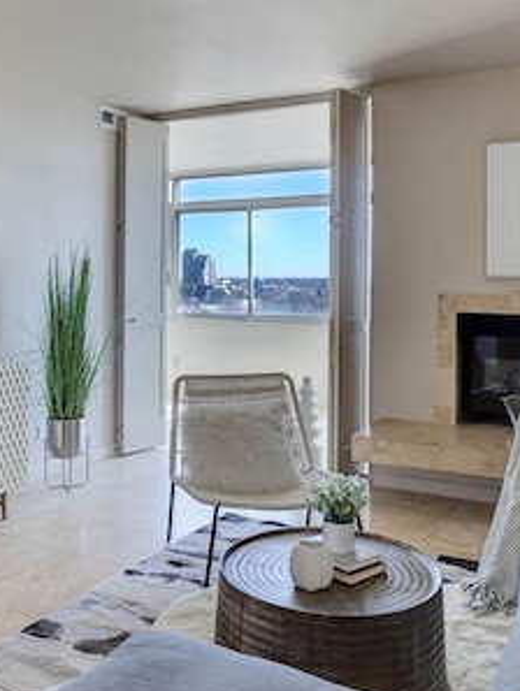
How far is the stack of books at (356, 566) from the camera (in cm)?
210.5
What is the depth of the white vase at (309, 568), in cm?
201.4
